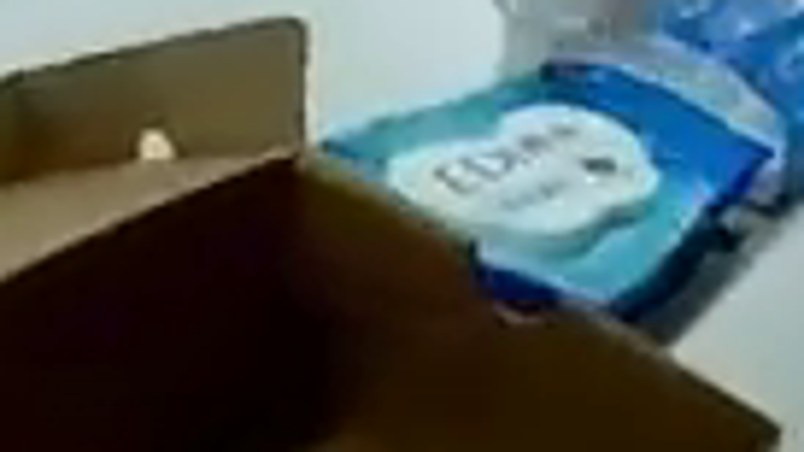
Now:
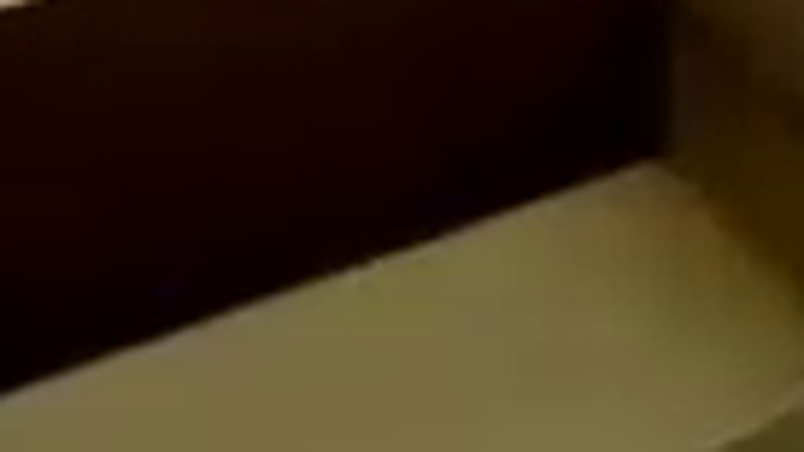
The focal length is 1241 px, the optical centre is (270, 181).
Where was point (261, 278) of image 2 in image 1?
out of view
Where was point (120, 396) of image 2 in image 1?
out of view
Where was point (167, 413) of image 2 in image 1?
out of view
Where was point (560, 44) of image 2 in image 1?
[213, 349]
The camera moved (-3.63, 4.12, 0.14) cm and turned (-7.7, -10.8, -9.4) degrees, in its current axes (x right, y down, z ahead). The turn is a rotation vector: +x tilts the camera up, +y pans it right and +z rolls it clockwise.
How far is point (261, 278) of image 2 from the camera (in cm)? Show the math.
Match in image 1: out of view, so can't triangulate
Depth by eye: about 31.7 cm
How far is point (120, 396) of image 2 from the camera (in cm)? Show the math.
Match in image 1: out of view, so can't triangulate
Depth by eye: about 28.6 cm
